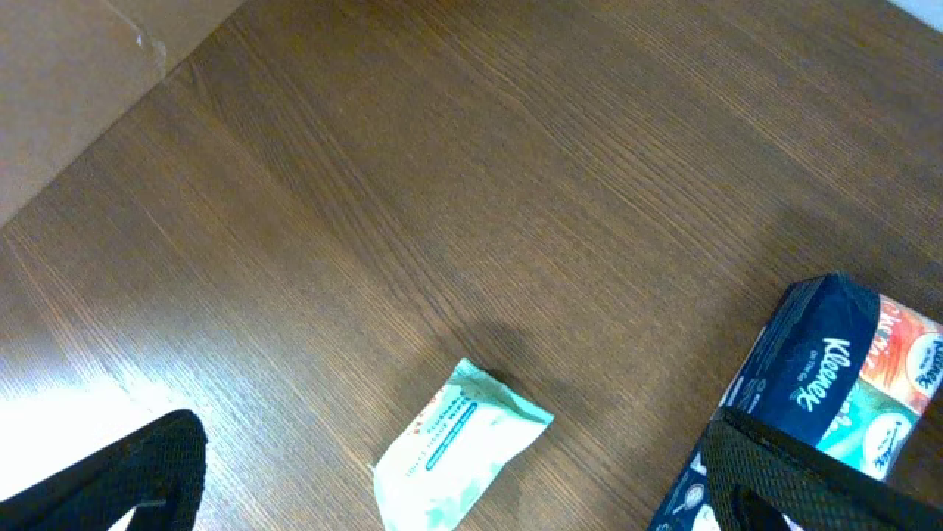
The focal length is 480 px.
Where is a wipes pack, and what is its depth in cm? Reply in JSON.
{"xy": [476, 425], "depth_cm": 28.8}
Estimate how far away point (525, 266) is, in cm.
35.1
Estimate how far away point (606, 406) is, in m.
0.325
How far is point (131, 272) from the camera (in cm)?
38.4
